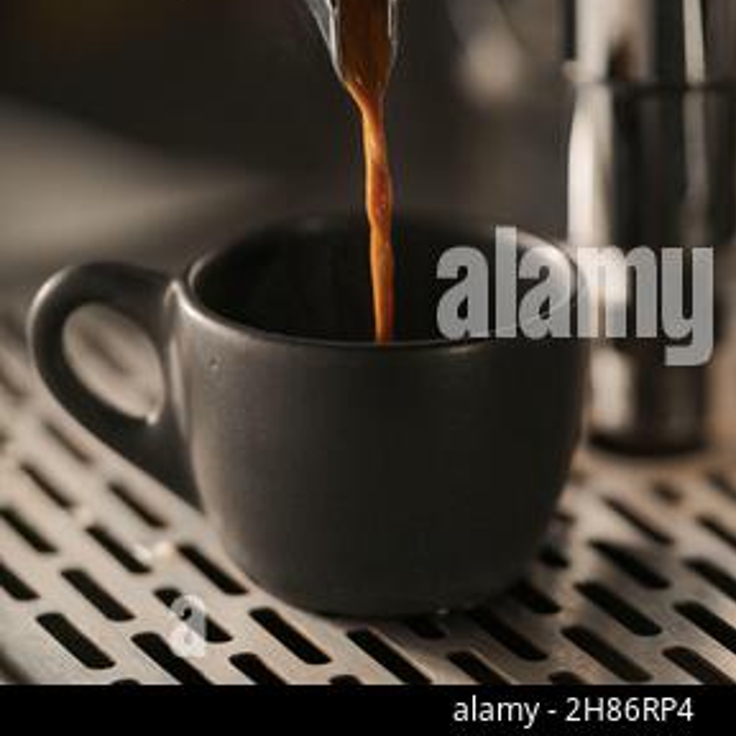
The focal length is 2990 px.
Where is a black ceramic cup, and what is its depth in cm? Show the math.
Location: (336, 412)
Edge pixels: (39, 300), (555, 499)
Size in pixels = sqrt((555 - 39)^2 + (499 - 300)^2) = 553 px
Real size: about 8.7 cm
Distance = focal length * real size / size in pixels = 2990 * 8.7 / 553 = 47.0 cm
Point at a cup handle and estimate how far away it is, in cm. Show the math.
Location: (83, 399)
Edge pixels: (72, 269), (192, 502)
Size in pixels = sqrt((192 - 72)^2 + (502 - 269)^2) = 262 px
Real size: about 4.3 cm
Distance = focal length * real size / size in pixels = 2990 * 4.3 / 262 = 49.1 cm
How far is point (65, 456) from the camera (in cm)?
53.4
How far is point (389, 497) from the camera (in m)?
0.466
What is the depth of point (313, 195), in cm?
62.5
